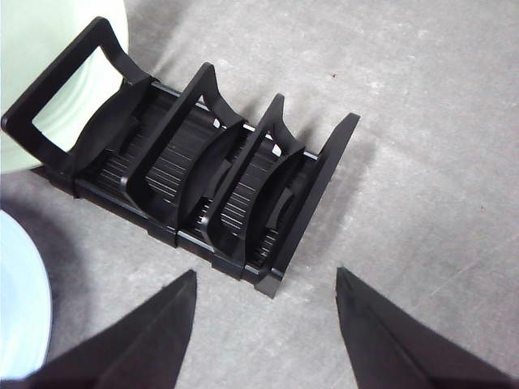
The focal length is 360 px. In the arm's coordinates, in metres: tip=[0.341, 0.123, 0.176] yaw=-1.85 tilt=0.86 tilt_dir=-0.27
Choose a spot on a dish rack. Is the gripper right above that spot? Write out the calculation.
Dish rack: pixel (195, 182)
Going straight down, the gripper lands at: (267, 335)
Gap right in the picture ≈ -0.052 m
Gap up in the picture ≈ 0.098 m
Picture right, in the arm's axes = (cos(yaw), sin(yaw)) = (cos(-1.85), sin(-1.85)) = (-0.276, -0.961)
Picture up, in the arm's axes = (-sin(yaw), cos(yaw)) = (0.961, -0.276)
Move = gap right × picture right + gap up × picture up = -0.052 × (-0.276, -0.961) + 0.098 × (0.961, -0.276) = (0.109, 0.023) m
Goal = tip + move = (0.341, 0.123) + (0.109, 0.023) = (0.450, 0.146) m
Length of the move = √(0.109² + 0.023²) = 0.111 m
Lined up (within 0.02 m)? 0.111 ≥ 0.02, so no
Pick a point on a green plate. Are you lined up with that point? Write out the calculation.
Green plate: pixel (26, 47)
Going straight down, the gripper lands at: (267, 335)
Gap right in the picture ≈ -0.207 m
Gap up in the picture ≈ 0.226 m
Picture right, in the arm's axes = (cos(yaw), sin(yaw)) = (cos(-1.85), sin(-1.85)) = (-0.276, -0.961)
Picture up, in the arm's axes = (-sin(yaw), cos(yaw)) = (0.961, -0.276)
Move = gap right × picture right + gap up × picture up = -0.207 × (-0.276, -0.961) + 0.226 × (0.961, -0.276) = (0.274, 0.137) m
Goal = tip + move = (0.341, 0.123) + (0.274, 0.137) = (0.615, 0.260) m
Length of the move = √(0.274² + 0.137²) = 0.306 m
Lined up (within 0.02 m)? 0.306 ≥ 0.02, so no
